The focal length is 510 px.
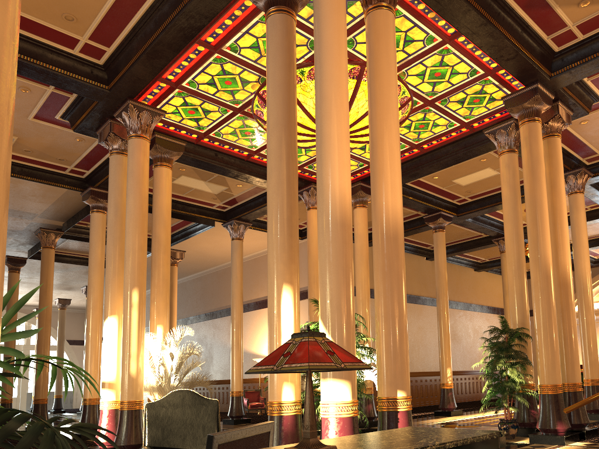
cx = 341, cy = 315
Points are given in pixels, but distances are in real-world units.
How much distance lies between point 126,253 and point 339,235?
4.99 metres

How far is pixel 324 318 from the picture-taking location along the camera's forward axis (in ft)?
15.9

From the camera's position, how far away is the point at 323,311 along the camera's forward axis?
4.86m

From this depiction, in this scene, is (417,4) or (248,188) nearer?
(417,4)

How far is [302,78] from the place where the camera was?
8238mm

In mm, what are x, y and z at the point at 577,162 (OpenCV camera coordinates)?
(5711, -3710, 12339)

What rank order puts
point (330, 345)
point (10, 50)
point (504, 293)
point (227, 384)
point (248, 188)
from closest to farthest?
point (10, 50)
point (330, 345)
point (248, 188)
point (504, 293)
point (227, 384)

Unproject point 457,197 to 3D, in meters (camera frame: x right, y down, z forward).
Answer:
(3.33, -3.38, 14.59)

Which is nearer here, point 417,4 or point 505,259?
point 417,4

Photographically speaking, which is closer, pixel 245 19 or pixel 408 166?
pixel 245 19

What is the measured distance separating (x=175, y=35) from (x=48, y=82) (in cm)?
247

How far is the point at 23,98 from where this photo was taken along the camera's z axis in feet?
29.1

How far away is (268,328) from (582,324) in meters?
9.05

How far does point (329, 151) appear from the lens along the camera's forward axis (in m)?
5.01

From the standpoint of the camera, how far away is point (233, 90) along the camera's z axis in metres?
8.83

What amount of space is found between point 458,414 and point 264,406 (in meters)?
6.62

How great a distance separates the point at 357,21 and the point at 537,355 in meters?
5.79

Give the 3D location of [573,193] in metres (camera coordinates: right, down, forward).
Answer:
(5.57, -2.91, 12.20)

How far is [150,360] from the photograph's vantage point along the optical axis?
9345 mm

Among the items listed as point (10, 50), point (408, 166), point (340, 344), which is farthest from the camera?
point (408, 166)

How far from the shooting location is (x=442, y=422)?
1244cm

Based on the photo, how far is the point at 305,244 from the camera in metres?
18.2

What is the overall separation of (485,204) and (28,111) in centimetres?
1133
